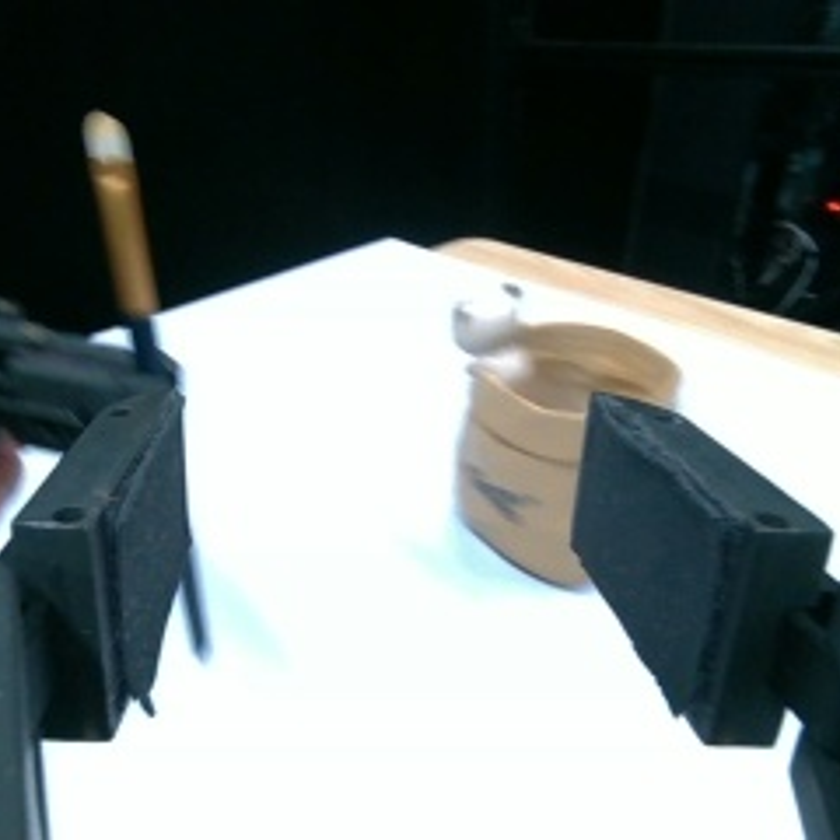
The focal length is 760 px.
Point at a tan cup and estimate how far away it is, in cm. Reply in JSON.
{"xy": [579, 358], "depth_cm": 30.8}
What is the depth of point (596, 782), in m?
0.218
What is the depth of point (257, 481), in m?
0.367
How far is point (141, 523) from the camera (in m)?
0.081
